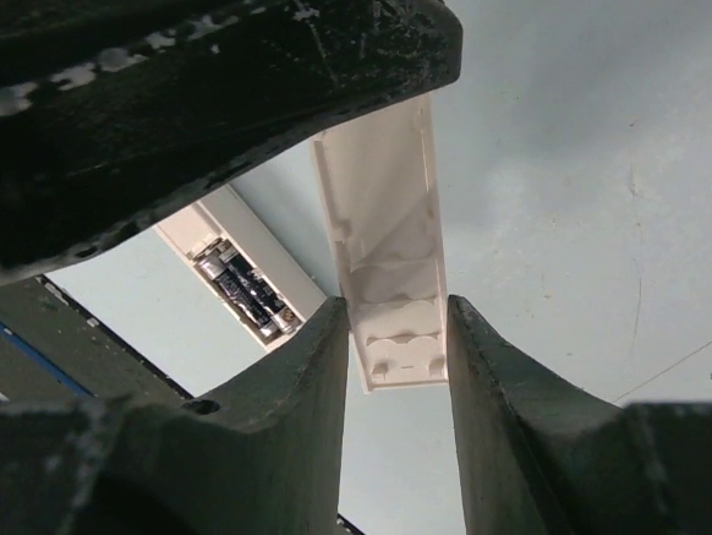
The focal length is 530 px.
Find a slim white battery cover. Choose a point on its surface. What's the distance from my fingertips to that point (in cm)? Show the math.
Where the fingertips would meet: at (398, 304), depth ≈ 14.9 cm
Slim white battery cover: at (387, 217), depth ≈ 13.2 cm
Ahead = object depth − fingertip depth = 13.2 − 14.9 = -1.7 cm
Right of the fingertips ≈ -0.3 cm
Down from the fingertips ≈ -2.4 cm
Total distance = √(ahead² + right² + down²) = √((-1.7)² + (-0.3)² + (-2.4)²) = 3.0 cm
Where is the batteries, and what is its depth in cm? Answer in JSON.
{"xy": [245, 282], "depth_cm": 21.2}
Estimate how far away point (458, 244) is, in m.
0.20
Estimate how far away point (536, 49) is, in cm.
16.2
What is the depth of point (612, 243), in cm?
18.4
